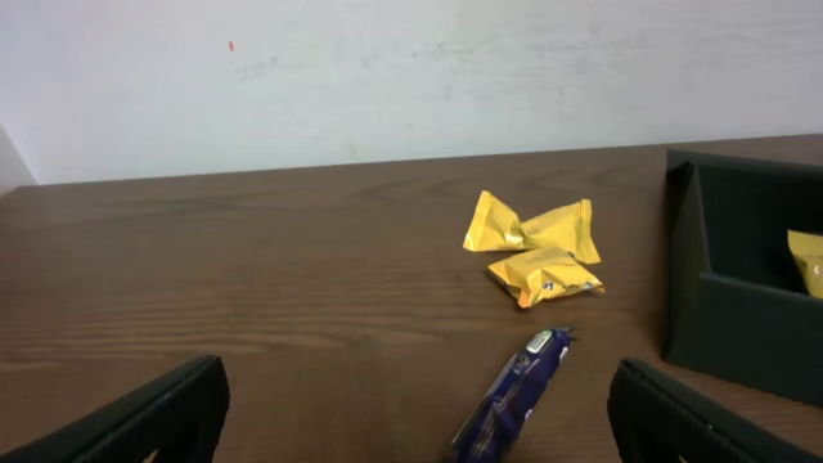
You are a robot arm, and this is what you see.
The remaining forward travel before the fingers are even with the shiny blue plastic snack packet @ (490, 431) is 7.8 centimetres.
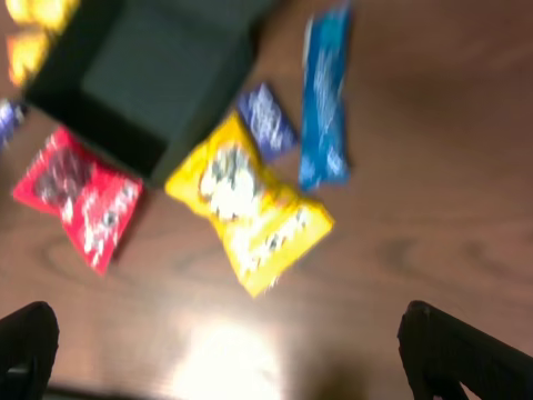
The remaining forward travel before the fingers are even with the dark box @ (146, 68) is 40.8 centimetres.
